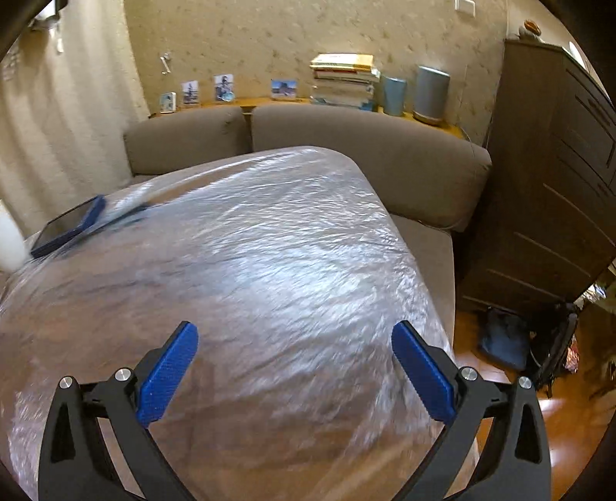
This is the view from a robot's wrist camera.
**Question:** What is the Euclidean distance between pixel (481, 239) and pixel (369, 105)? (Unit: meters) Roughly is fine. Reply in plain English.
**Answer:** Measured point to point, pixel (481, 239) and pixel (369, 105) are 0.75 m apart.

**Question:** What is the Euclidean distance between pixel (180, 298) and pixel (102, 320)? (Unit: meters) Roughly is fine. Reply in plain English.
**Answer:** Measured point to point, pixel (180, 298) and pixel (102, 320) are 0.08 m apart.

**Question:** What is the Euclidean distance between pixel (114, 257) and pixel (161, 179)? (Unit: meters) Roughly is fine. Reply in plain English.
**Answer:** Measured point to point, pixel (114, 257) and pixel (161, 179) are 0.12 m apart.

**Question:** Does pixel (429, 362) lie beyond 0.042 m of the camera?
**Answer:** Yes.

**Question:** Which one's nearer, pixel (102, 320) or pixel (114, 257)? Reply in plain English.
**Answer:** Looking at pixel (102, 320) and pixel (114, 257), what sits nearer the lens is pixel (102, 320).

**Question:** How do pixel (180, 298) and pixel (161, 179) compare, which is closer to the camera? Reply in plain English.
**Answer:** Weighing pixel (180, 298) against pixel (161, 179) for camera distance, the nearer is pixel (180, 298).

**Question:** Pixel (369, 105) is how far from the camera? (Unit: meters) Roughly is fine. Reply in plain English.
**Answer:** In this image, the depth of pixel (369, 105) is roughly 0.79 m.

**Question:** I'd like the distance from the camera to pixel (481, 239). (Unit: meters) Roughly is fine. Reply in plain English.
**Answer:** The depth at pixel (481, 239) is 0.81 m.

